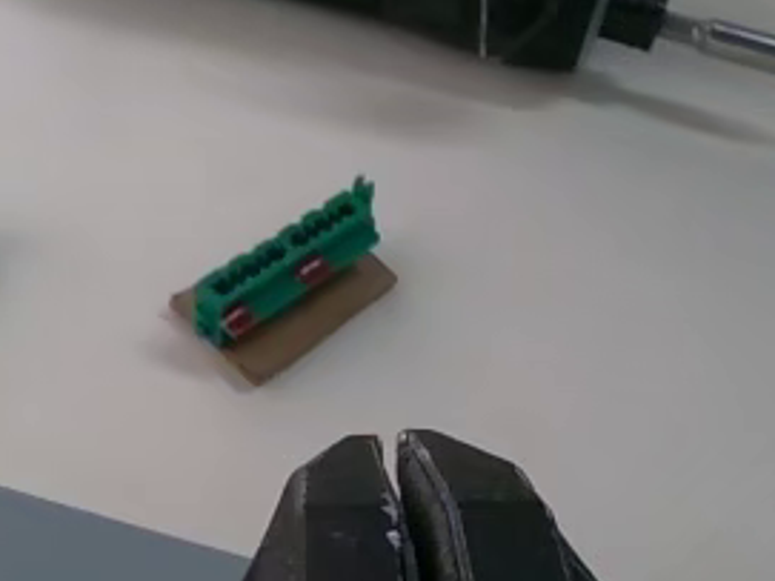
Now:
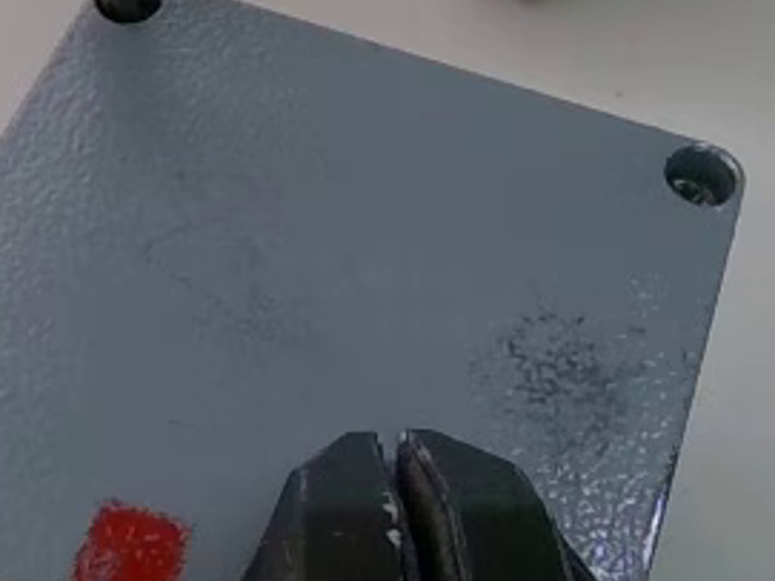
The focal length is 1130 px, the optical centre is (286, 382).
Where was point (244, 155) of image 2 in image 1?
out of view
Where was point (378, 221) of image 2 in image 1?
out of view
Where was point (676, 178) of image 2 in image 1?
out of view
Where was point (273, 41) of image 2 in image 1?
out of view
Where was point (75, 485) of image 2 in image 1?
out of view
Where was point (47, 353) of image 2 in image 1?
out of view
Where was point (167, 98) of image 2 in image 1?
out of view
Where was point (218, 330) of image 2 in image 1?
out of view
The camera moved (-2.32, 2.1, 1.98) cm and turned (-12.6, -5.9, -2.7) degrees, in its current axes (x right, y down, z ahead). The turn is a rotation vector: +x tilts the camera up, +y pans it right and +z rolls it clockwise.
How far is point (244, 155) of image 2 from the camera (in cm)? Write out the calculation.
Match in image 1: out of view, so can't triangulate
Estimated depth ~ 11.9 cm
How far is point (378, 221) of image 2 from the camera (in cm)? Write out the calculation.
Match in image 1: out of view, so can't triangulate
Estimated depth ~ 11.6 cm
